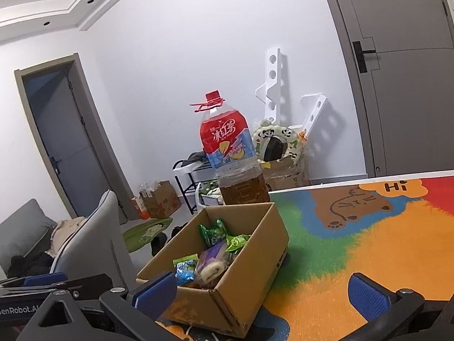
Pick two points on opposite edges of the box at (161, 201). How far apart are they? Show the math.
Real size ≈ 31.2 cm
Endpoints: (154, 188), (169, 216)
Size in pixels = √((169 − 154)² + (216 − 188)²) = 32 px
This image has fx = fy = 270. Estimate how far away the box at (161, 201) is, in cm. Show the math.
Depth = focal length × real size ÷ size in pixels = 270 × 31.2 ÷ 32 = 263.2 cm
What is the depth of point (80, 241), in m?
0.46
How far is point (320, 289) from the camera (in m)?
0.37
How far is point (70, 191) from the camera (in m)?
2.63
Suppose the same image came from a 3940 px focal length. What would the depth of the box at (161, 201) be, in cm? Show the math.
Depth = focal length × real size ÷ size in pixels = 3940 × 31.2 ÷ 32 = 3841.5 cm
